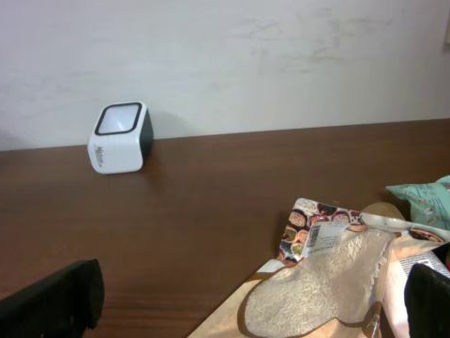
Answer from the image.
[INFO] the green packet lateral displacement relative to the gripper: 20.8 centimeters to the right.
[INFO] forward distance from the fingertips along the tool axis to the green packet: 21.6 centimeters.
